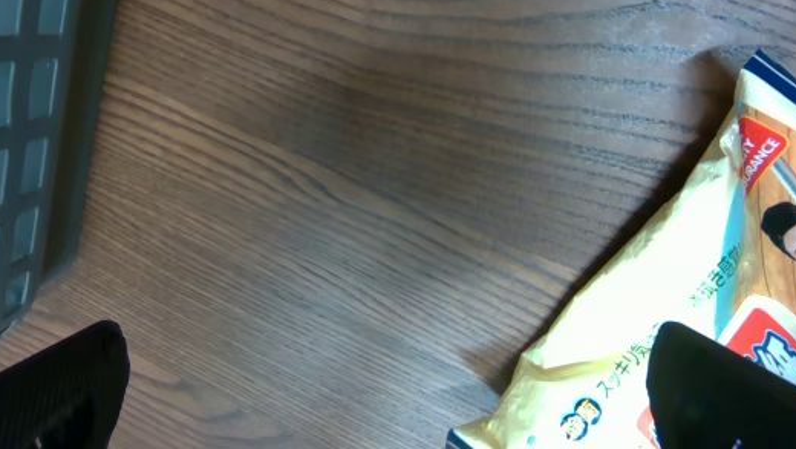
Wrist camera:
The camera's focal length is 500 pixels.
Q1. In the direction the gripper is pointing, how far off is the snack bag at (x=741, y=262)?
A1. About 7.9 centimetres.

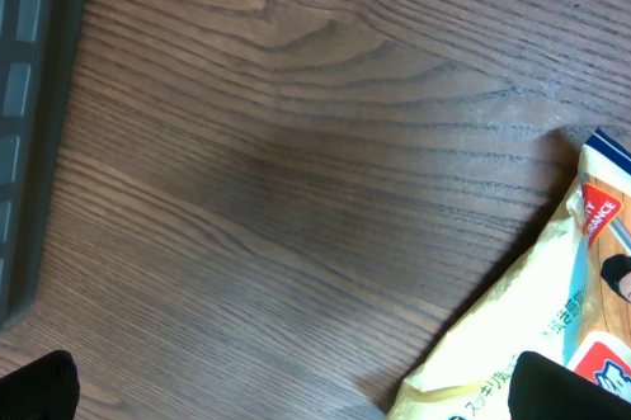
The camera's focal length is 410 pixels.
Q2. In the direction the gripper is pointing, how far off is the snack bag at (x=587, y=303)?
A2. About 7.8 centimetres.

